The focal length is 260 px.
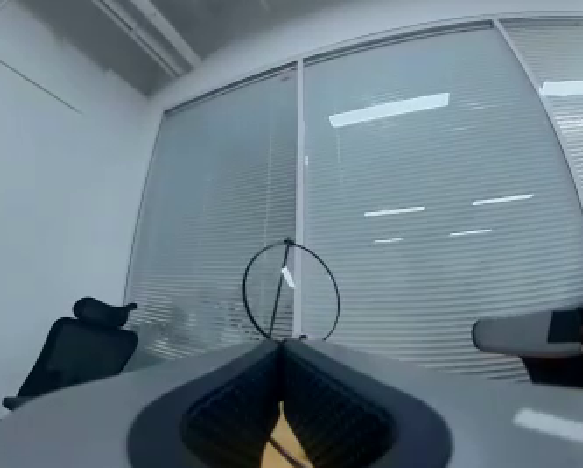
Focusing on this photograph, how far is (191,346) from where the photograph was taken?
1166mm

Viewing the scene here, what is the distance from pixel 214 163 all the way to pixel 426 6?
157.6 centimetres

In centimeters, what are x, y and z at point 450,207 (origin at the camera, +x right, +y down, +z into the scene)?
(59.6, -9.1, 90.3)

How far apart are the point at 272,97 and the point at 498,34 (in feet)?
4.246

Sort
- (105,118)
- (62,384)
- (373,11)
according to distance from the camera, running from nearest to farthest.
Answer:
(62,384) < (373,11) < (105,118)

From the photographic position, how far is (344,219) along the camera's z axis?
1.051m

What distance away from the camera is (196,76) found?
172.2 cm

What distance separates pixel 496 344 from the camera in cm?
14.6

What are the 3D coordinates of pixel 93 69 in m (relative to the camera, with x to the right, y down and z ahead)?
(-1.412, -1.157, 1.391)

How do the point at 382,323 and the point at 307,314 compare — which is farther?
the point at 307,314

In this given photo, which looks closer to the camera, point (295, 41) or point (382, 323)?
point (382, 323)

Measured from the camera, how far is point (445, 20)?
1.049m

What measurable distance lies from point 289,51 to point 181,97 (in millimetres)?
869

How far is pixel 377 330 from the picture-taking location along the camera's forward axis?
35.45 inches

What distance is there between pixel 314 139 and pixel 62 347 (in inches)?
61.49

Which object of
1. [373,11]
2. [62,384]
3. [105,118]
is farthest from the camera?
[105,118]

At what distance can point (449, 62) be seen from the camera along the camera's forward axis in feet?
3.368

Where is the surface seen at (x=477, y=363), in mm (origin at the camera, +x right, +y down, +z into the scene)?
(617, 440, 744)

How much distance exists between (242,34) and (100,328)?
2.139 metres

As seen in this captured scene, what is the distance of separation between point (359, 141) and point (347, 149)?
0.068 m

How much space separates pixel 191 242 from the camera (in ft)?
4.334

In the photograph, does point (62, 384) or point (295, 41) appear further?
point (295, 41)

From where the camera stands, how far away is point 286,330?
3.353 feet
